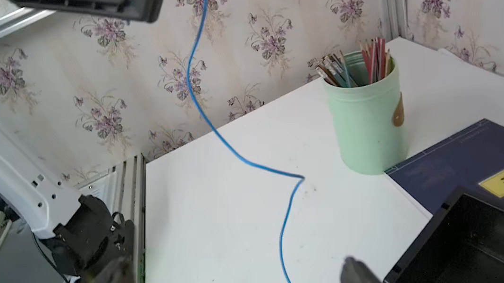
In the picture, is moving to the mint cup at x=366, y=109 from the centre a move away from or towards the left edge? Away from.
Swinging the camera left or right: which one points it more away from the mint cup at x=366, y=109? Left.
If the robot turned its wrist camera as little as possible so that the black bin at x=502, y=281 ended up dead centre, would it turn right or left? Right.
